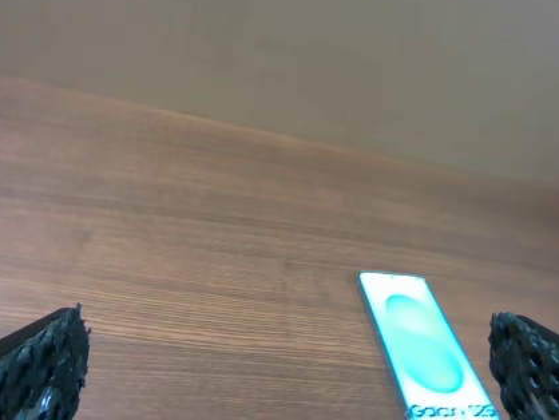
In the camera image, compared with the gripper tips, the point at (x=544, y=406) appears lower.
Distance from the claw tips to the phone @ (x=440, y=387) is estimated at 26.3 cm.
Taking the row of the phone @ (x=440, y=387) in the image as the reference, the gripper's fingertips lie above it.
